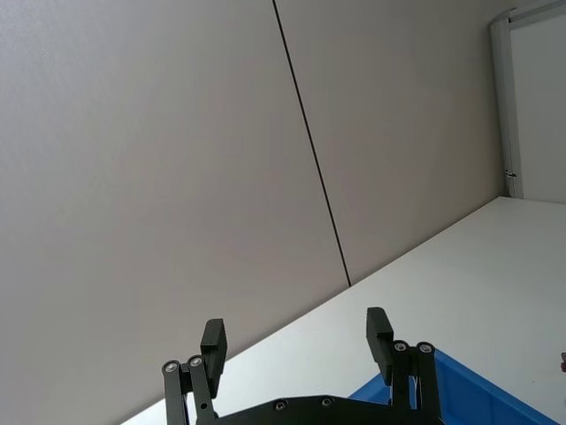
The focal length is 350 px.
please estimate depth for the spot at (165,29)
Roughly 41.4 cm.
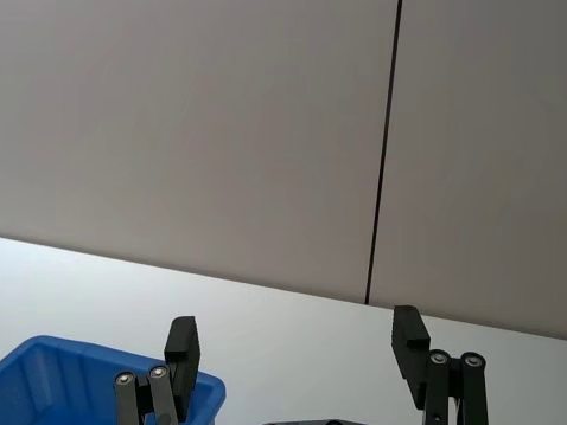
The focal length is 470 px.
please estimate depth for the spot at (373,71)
Roughly 46.3 cm.
